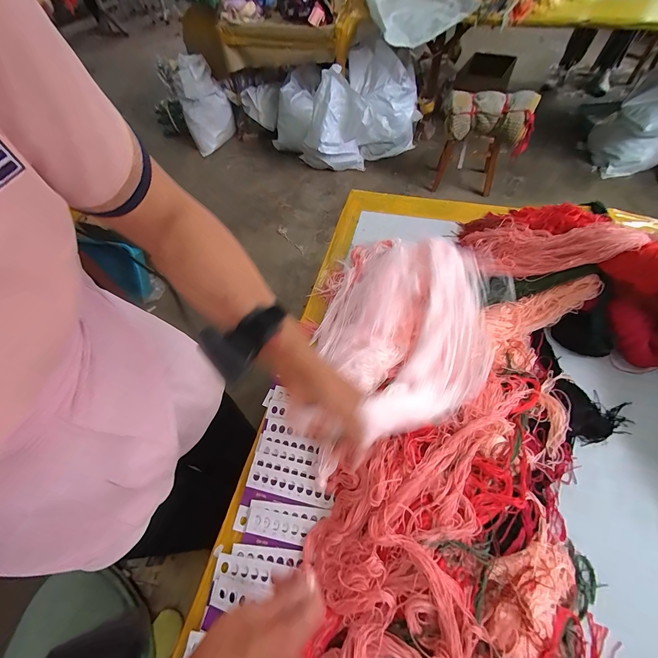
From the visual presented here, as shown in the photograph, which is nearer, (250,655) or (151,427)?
(250,655)

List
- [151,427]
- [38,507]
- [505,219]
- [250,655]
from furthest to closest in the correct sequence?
[505,219], [151,427], [38,507], [250,655]

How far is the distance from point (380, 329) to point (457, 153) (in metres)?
1.504

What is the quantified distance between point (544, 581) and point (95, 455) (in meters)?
0.516

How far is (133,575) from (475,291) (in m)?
0.855

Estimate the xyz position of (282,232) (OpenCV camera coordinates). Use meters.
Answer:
(-0.266, -0.551, 1.713)

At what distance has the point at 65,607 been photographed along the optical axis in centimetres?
53.2

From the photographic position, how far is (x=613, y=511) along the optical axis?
464mm

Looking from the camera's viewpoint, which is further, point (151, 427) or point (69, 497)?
point (151, 427)

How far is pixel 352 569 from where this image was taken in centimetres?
35.4

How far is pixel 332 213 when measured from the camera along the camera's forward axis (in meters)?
1.764

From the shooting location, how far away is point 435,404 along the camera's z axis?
1.334ft

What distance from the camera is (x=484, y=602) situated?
0.333 metres

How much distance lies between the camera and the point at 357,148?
187.6 cm

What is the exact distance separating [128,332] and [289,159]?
2143 mm

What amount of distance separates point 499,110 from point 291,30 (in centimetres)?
132.5

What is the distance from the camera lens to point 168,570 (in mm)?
607

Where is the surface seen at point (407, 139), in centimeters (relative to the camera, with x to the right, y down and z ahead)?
(50.6, -122.8, 193.1)

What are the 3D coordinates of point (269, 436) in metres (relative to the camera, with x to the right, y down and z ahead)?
(-0.094, 0.169, 0.470)

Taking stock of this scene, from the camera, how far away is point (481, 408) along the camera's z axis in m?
0.408

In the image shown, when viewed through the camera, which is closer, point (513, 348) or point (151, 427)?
point (151, 427)

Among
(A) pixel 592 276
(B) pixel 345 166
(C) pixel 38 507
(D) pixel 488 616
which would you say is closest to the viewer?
(C) pixel 38 507

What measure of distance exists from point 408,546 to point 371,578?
57mm
